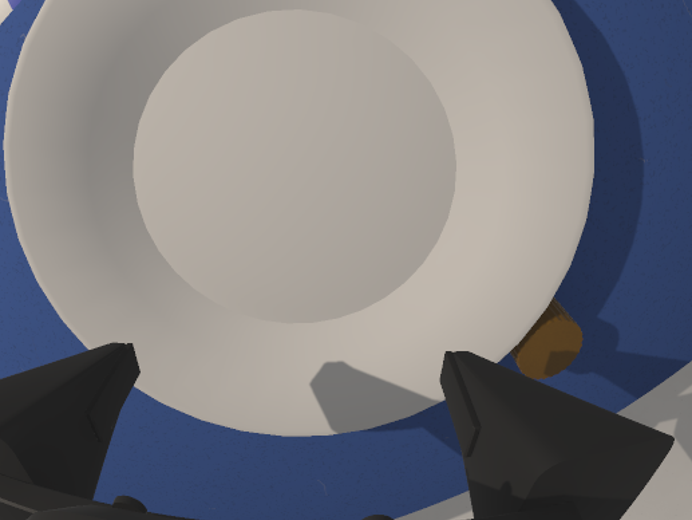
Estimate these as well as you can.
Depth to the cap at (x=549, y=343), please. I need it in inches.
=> 6 inches
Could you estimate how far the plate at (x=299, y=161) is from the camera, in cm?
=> 12 centimetres
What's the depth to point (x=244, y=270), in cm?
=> 14 centimetres
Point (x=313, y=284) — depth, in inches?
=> 6 inches
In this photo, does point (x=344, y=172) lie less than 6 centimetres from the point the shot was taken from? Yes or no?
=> no
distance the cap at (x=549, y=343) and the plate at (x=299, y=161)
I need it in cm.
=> 11 centimetres
